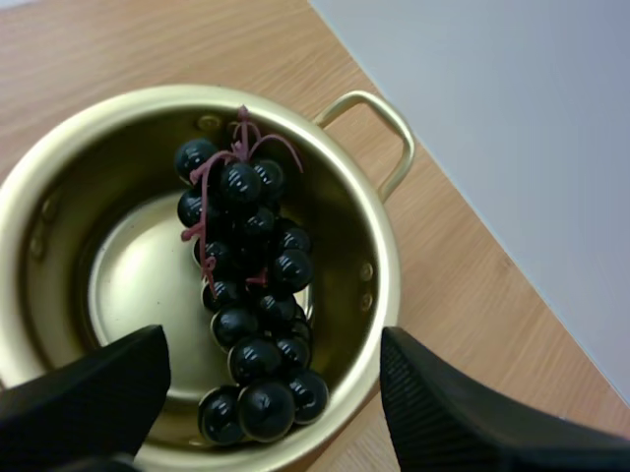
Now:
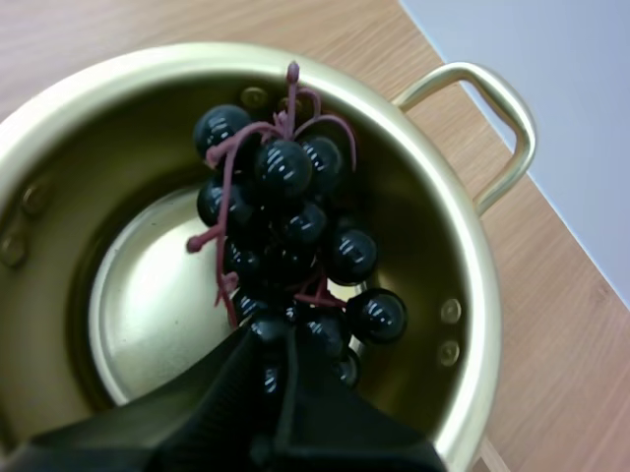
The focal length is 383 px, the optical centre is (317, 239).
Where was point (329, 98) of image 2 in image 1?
[267, 122]
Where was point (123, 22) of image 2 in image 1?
[101, 58]
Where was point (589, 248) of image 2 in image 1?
[494, 229]
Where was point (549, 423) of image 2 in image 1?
[463, 367]
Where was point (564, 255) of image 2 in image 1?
[474, 236]
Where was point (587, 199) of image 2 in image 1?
[492, 190]
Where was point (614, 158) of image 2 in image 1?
[515, 157]
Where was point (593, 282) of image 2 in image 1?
[498, 257]
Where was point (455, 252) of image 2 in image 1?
[365, 228]
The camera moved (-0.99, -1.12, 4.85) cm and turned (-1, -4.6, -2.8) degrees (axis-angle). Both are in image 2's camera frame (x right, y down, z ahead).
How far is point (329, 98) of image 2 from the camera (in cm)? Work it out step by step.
Same point in image 1: (267, 122)
Lens distortion: small
With the camera's turn undone = (267, 122) rotated by (1, 4.6, 2.8) degrees = (304, 114)
Disparity in x = 304 - 329 = -25 px
Pixels from centre = 304 - 317 = -13 px
Depth = (focal length * move right - pixels from centre * move ahead) / disparity = (383 * (-0.99) - (-13) * 4.85) / (-25) = (-379.17 - (-63.05)) / (-25) = -316.12 / (-25) = 12.6 cm
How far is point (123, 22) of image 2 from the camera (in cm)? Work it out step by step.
Same point in image 1: (101, 58)
Lens distortion: small
With the camera's turn undone = (101, 58) rotated by (1, 4.6, 2.8) degrees = (147, 48)
Disparity in y = 48 - 22 = 26 px
Pixels from centre = 48 - 239 = -191 px
Depth = (focal length * move down - pixels from centre * move ahead) / disparity = (383 * (-1.12) - (-191) * 4.85) / 26 = (-428.96 - (-926.35)) / 26 = 497.39 / 26 = 19.1 cm
